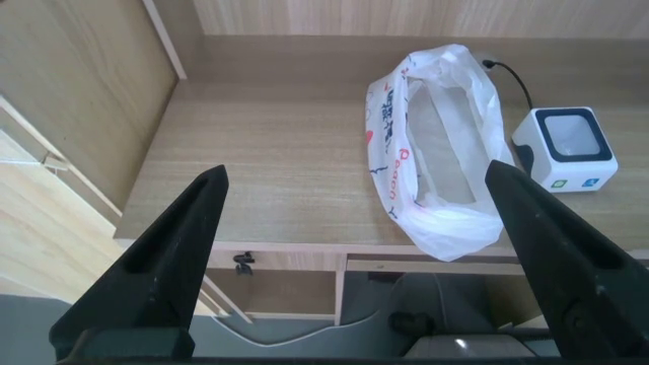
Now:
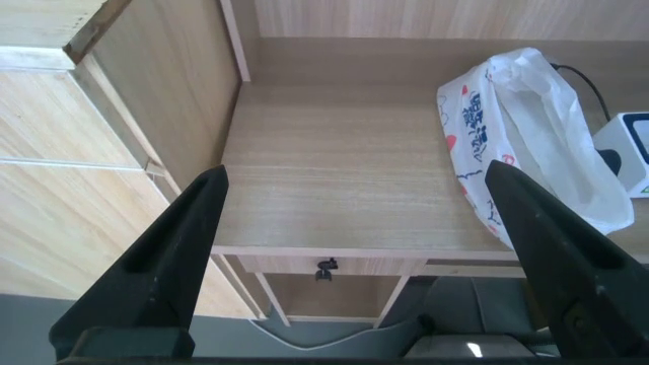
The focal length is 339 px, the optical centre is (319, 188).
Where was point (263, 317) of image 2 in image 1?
[224, 314]
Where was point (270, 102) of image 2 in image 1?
[202, 99]
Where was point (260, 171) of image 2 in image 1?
[182, 167]
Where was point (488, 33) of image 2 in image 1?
[428, 31]
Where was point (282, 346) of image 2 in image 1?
[245, 343]
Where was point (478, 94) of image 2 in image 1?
[392, 90]
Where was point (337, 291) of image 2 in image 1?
[296, 288]
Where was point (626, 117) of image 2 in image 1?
[538, 112]
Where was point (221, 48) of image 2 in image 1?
[148, 45]
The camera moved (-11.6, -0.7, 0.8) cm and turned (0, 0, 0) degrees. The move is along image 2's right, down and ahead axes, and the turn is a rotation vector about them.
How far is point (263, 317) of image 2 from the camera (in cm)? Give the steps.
Same point in image 1: (224, 314)
Lens distortion: small
Corrected for the turn = (224, 314) rotated by (0, 0, 0) degrees = (224, 314)
Parallax in x = 224 - 263 = -39 px
Pixels from centre = 224 - 319 = -95 px
Depth = (focal length * move right - pixels from centre * move ahead) / parallax = (339 * (-11.6) - (-95) * 0.8) / (-39) = (-3932.4 - (-76)) / (-39) = -3856.4 / (-39) = 98.9 cm
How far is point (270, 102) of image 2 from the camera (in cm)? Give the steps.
Same point in image 1: (202, 99)
Lens distortion: small
Corrected for the turn = (202, 99) rotated by (0, 0, 0) degrees = (202, 99)
Parallax in x = 202 - 270 = -68 px
Pixels from centre = 202 - 319 = -117 px
Depth = (focal length * move right - pixels from centre * move ahead) / parallax = (339 * (-11.6) - (-117) * 0.8) / (-68) = (-3932.4 - (-93.6)) / (-68) = -3838.8 / (-68) = 56.5 cm
